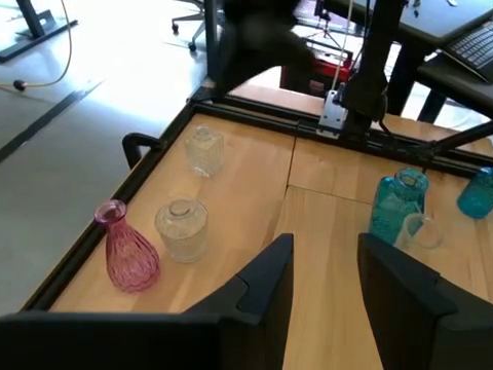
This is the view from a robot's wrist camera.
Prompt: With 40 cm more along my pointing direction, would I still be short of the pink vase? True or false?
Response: False

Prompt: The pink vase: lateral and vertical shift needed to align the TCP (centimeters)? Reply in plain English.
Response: 22.2 cm to the left and 17.3 cm down in the end effector's frame.

